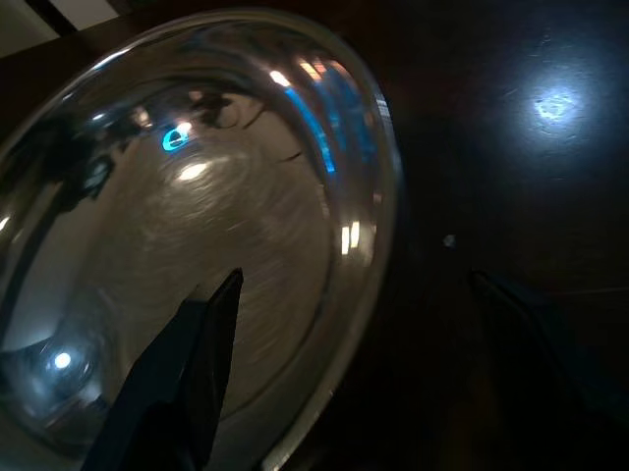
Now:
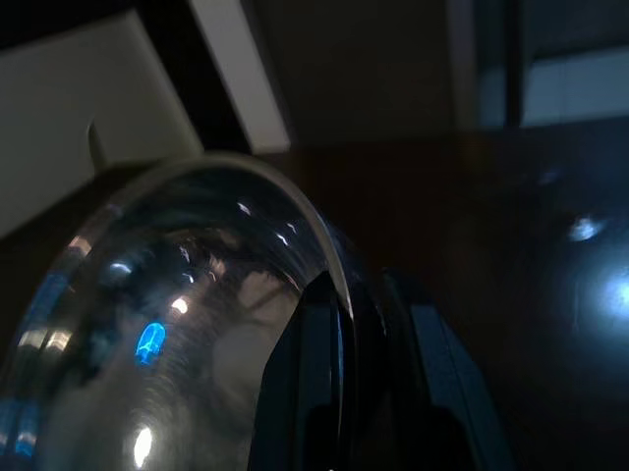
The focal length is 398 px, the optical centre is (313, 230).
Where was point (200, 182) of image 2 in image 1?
moved
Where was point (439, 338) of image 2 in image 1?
on the gripper
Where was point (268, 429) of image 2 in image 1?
on the gripper
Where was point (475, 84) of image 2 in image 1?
out of view
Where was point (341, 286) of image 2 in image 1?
on the gripper
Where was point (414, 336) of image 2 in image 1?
on the gripper
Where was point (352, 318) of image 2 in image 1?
on the gripper
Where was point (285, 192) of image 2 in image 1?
on the gripper
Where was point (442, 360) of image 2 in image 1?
on the gripper
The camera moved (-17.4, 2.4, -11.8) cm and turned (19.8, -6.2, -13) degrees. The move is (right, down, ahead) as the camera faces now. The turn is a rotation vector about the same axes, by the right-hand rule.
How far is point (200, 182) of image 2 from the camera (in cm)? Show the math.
In image 1: it moved, so can't triangulate
Depth ≈ 14.5 cm
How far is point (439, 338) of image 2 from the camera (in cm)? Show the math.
In image 1: it moves with the camera, so can't triangulate
Depth ≈ 7.7 cm
